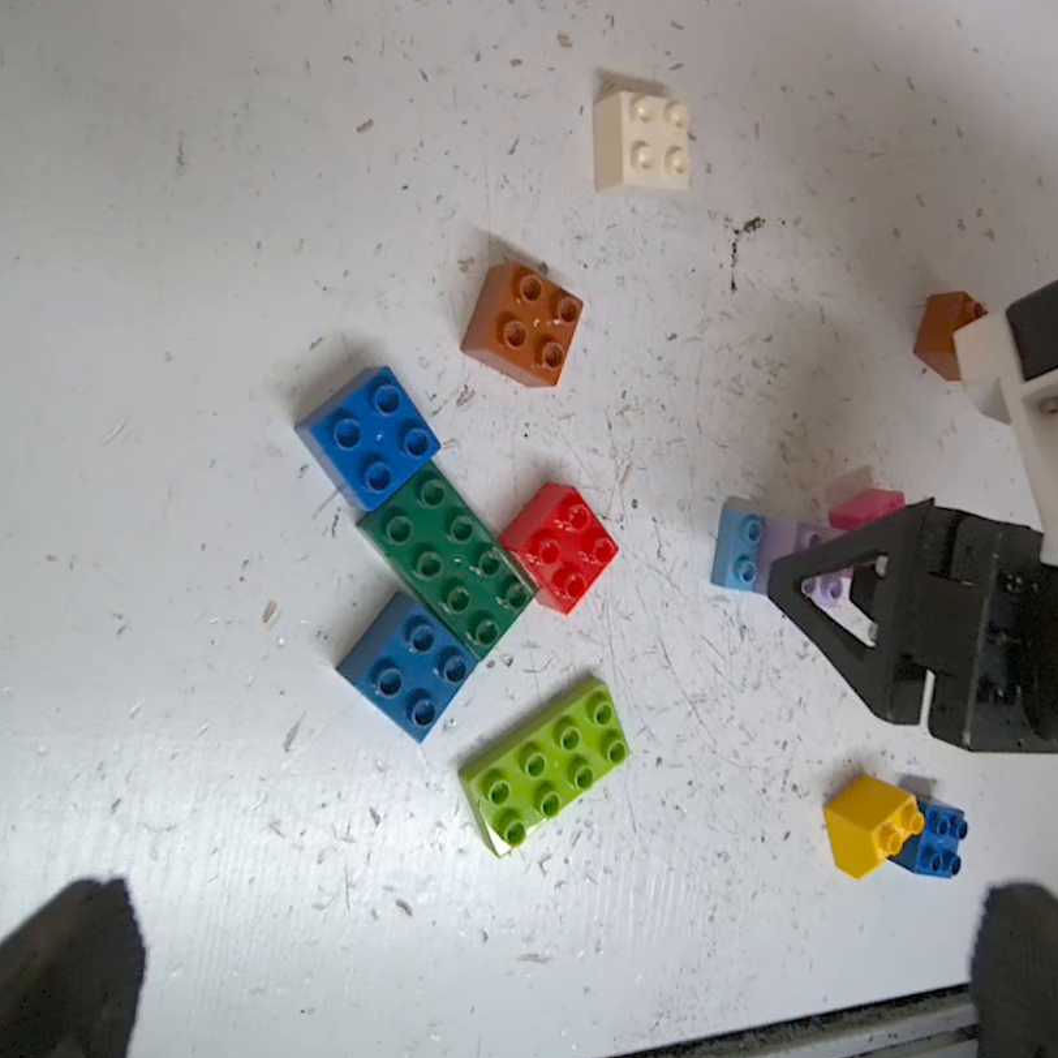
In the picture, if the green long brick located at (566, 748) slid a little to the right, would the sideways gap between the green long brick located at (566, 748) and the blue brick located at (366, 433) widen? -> yes
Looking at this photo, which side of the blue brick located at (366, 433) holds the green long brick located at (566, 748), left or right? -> right
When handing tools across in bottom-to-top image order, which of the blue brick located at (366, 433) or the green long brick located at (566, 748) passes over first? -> the green long brick
